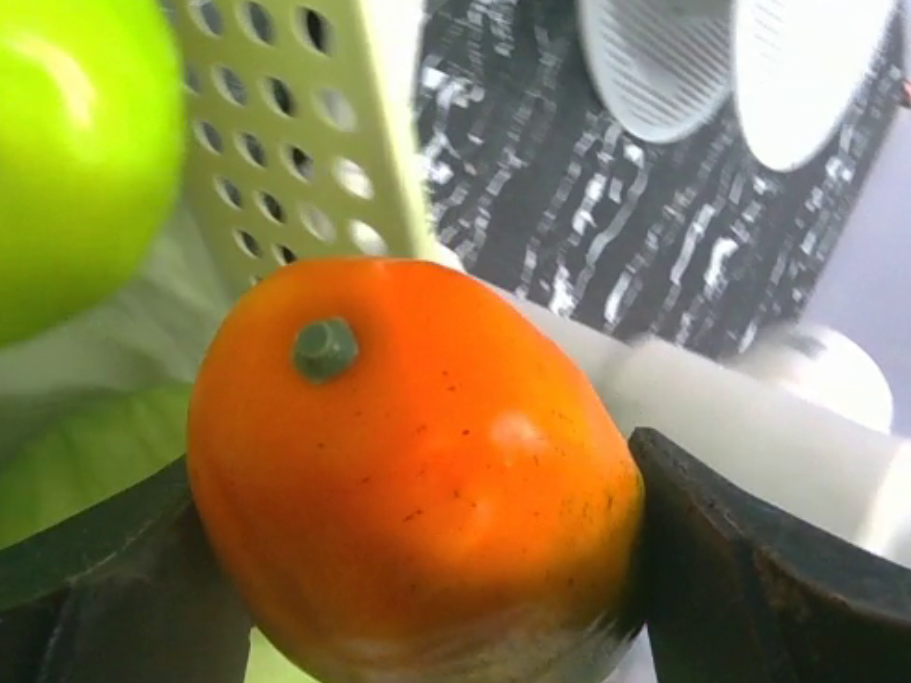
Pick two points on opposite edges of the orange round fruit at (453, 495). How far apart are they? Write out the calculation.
Real size: about 6.1 cm
Opposite edges: (193, 495), (642, 495)
Apparent size = 642 - 193 = 449 px
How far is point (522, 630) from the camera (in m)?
0.107
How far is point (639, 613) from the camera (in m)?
0.120
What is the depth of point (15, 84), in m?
0.102
